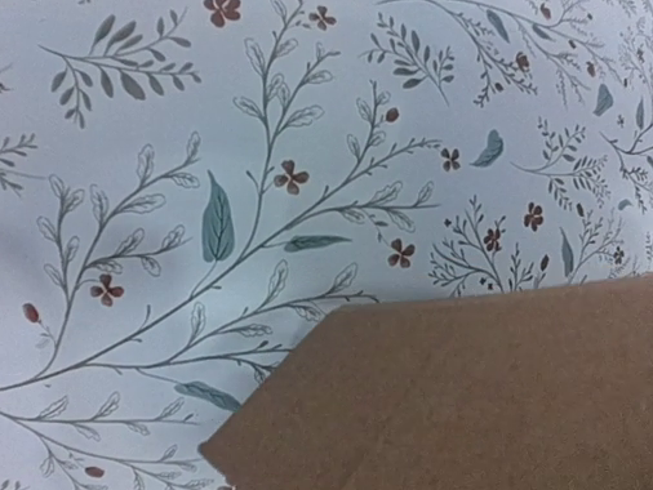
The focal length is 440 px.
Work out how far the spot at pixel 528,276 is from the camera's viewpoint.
0.236 m

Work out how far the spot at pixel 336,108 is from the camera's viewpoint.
0.187 m

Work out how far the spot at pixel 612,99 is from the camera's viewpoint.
0.268 m

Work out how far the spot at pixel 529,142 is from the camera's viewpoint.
0.232 m

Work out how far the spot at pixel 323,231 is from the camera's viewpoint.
0.187 m

